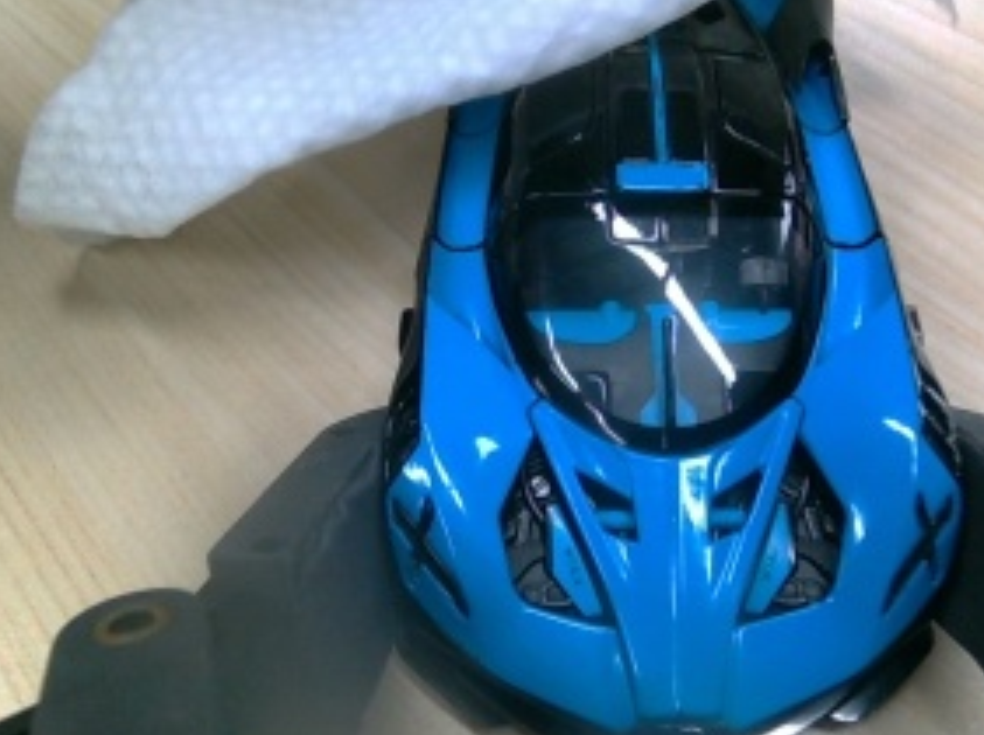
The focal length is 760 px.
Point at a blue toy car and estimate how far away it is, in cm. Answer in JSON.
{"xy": [674, 491], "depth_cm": 7.5}
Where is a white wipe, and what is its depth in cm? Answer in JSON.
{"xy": [232, 82], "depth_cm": 11.1}
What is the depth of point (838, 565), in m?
0.073
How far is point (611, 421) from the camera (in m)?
0.079
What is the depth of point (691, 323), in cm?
8.3
